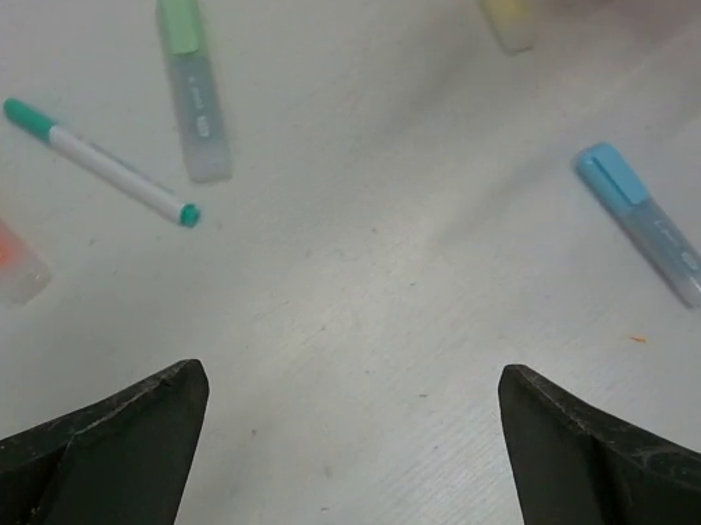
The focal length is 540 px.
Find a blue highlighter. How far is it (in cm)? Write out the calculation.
Position in the image: (601, 165)
Opposite edges: (632, 238), (664, 212)
Span in the image = √((664 - 632)² + (238 - 212)²) = 41 px
True span ≈ 2.4 cm
Depth = focal length · true span / span in the image = 540 · 2.4 / 41 = 31.6 cm
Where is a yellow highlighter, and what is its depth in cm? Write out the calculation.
Position in the image: (506, 7)
Opposite edges: (488, 19), (528, 4)
Span in the image = √((528 - 488)² + (19 - 4)²) = 43 px
True span ≈ 2.9 cm
Depth = focal length · true span / span in the image = 540 · 2.9 / 43 = 36.4 cm
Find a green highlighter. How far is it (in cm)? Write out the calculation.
Position in the image: (180, 22)
Opposite edges: (172, 90), (214, 82)
Span in the image = √((214 - 172)² + (90 - 82)²) = 43 px
True span ≈ 2.4 cm
Depth = focal length · true span / span in the image = 540 · 2.4 / 43 = 30.1 cm
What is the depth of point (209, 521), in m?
0.275
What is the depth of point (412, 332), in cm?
30.7
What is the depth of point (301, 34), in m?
0.334
